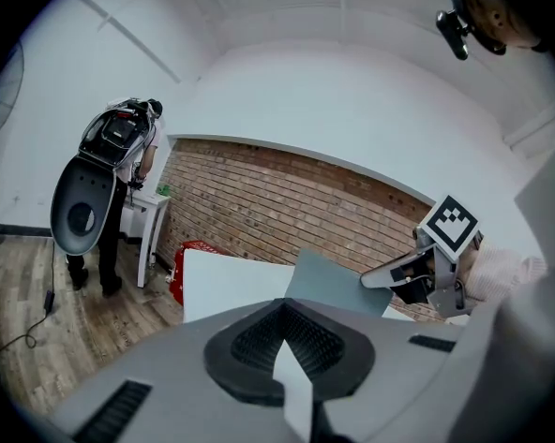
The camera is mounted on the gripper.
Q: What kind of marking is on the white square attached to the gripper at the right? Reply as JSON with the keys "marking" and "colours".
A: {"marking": "blocky square marker pattern", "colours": ["black", "white"]}
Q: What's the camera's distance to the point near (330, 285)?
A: ~8.3 in
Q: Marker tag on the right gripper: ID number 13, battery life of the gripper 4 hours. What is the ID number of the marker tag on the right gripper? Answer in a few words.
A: ID number 13
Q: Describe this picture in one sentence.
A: A wide-angle view from a gripper shows a room with a brick wall, a wooden floor, a person standing at the left by a white table, and another gripper with a square black-and-white marker holding a flat grey sheet at the right.
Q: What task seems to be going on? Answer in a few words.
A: Handling a flat grey sheet
